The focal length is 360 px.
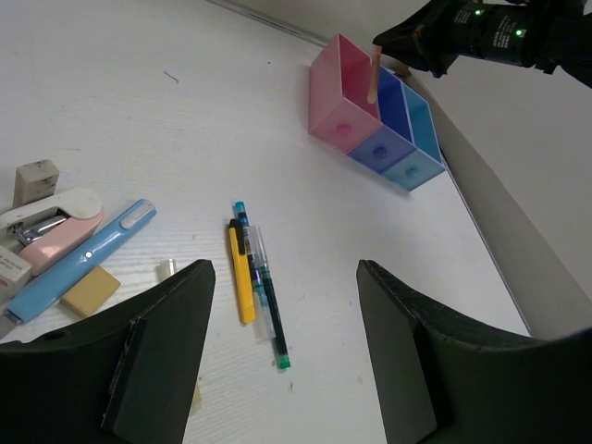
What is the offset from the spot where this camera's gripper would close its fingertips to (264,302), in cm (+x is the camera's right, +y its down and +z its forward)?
(-2.7, 5.6, 19.5)

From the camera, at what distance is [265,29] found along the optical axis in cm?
57.4

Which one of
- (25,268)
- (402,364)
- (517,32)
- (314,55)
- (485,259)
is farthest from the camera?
(485,259)

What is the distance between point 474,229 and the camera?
726mm

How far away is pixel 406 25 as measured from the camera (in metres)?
0.471

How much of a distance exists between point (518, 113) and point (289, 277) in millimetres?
631

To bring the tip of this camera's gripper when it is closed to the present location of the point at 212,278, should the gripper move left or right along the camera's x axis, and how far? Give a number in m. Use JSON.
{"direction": "left", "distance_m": 0.029}

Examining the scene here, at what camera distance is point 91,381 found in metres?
0.062

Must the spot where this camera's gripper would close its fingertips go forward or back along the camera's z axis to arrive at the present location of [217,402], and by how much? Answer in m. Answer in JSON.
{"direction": "forward", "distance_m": 0.133}

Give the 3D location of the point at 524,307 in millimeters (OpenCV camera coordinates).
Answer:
(466, 166, 740)

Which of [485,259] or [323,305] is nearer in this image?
[323,305]

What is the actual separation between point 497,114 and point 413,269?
1.451ft

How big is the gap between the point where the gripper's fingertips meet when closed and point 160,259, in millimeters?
192

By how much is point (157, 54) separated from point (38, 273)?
284mm

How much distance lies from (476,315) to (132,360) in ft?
2.008

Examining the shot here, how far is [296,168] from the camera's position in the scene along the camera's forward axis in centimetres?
46.9

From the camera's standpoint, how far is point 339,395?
1.161 ft

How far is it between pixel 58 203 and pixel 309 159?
0.313 metres

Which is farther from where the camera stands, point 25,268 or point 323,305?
point 323,305

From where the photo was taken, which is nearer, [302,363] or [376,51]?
[302,363]

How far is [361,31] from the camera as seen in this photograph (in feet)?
2.393

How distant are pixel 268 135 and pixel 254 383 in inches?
11.64

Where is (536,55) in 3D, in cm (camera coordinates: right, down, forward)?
(24.1, -17.4, 36.3)

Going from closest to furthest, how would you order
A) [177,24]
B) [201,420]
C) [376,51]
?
[201,420], [177,24], [376,51]

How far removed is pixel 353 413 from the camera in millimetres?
355

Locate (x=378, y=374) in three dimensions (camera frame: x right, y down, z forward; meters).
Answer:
(0.025, 0.046, 0.114)

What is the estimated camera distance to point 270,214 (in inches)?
15.99
